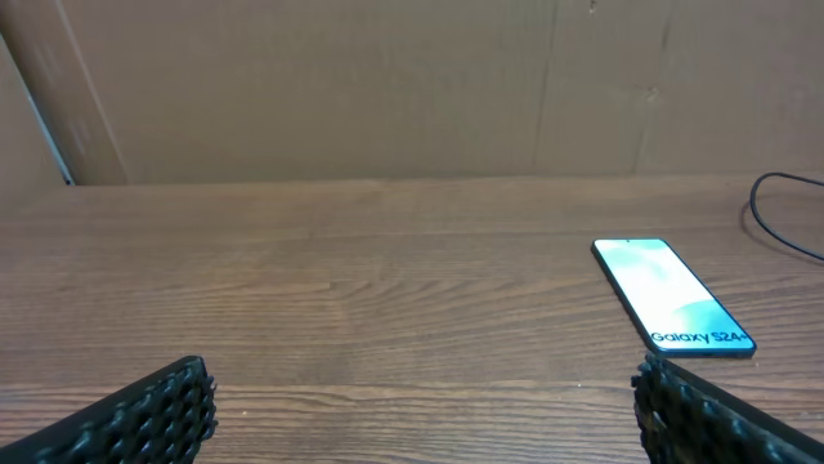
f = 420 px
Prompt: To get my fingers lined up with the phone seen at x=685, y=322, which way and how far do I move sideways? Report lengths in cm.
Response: 22 to the right

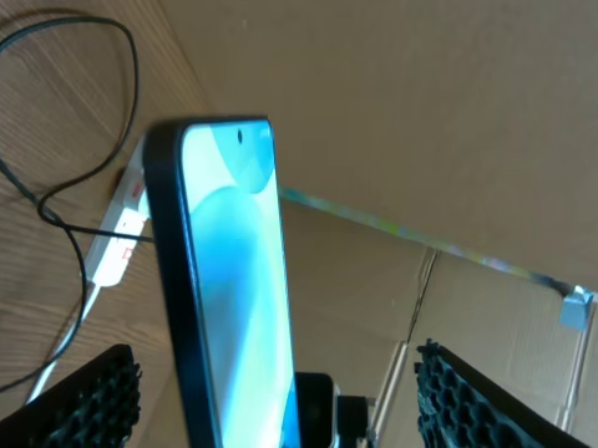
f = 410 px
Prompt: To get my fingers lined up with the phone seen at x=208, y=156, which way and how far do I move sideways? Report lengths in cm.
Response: 1 to the left

